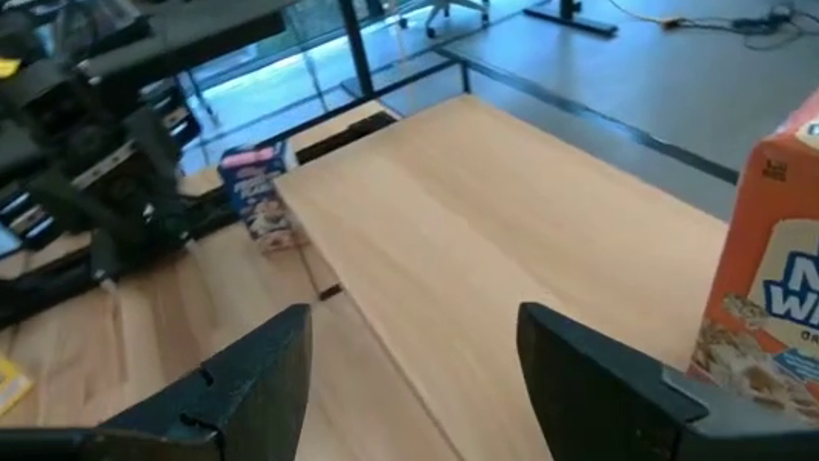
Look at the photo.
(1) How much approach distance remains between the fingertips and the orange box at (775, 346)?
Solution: 4.5 cm.
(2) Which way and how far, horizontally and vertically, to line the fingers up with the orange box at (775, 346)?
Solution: Right by 12.2 cm, then down by 3.6 cm.
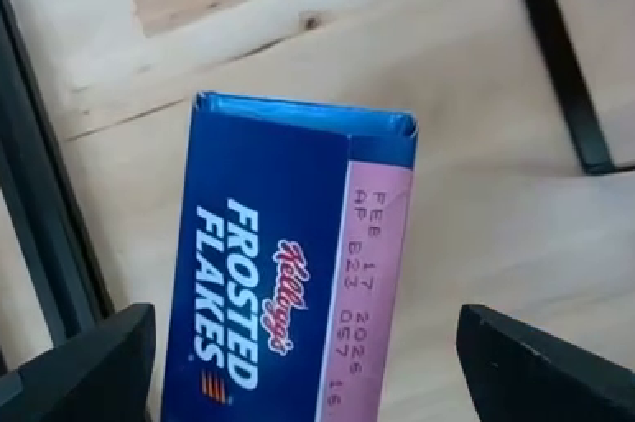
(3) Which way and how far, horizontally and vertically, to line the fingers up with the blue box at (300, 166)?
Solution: Left by 0.4 cm, then up by 3.6 cm.
